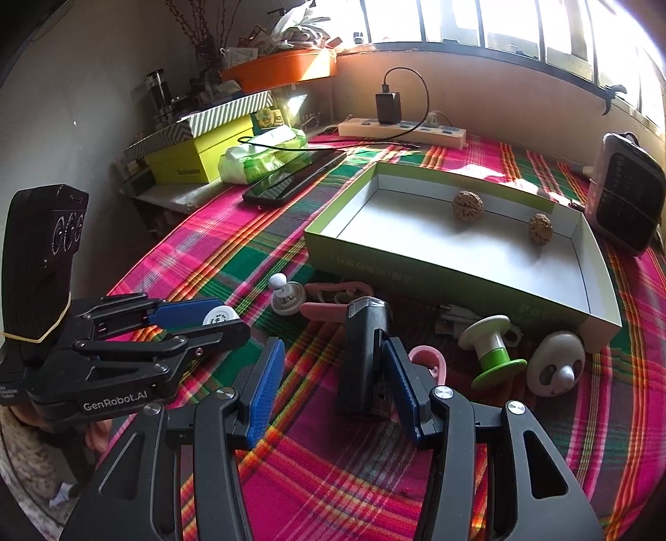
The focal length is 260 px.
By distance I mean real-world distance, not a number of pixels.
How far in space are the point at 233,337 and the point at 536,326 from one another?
0.191 meters

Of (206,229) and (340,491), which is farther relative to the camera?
(206,229)

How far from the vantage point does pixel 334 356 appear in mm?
152

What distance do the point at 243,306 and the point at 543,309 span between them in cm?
20.9

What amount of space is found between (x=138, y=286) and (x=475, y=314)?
1.067ft

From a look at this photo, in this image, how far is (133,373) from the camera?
0.079 meters

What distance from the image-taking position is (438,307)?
0.525 ft

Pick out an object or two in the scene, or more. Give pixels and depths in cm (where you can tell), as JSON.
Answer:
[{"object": "black rectangular block", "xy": [364, 354], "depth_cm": 12.0}, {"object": "open green box", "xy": [458, 283], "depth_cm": 13.8}, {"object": "dark heater", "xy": [624, 196]}, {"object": "green-and-white spool", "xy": [491, 348], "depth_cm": 11.2}, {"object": "pink clip", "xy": [431, 362]}]

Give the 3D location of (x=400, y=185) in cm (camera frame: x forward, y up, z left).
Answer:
(26.4, 10.4, -7.7)

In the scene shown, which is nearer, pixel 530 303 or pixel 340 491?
pixel 340 491

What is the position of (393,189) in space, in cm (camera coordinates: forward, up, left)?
(27.1, 10.1, -7.1)

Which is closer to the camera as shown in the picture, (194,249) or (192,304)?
(192,304)

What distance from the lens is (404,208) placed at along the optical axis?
0.246 metres

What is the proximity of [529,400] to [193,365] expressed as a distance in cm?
22.3

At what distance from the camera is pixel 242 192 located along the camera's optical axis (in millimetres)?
343

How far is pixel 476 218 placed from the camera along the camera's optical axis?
0.689 ft

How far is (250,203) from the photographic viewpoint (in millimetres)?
310

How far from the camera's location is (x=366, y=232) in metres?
0.227
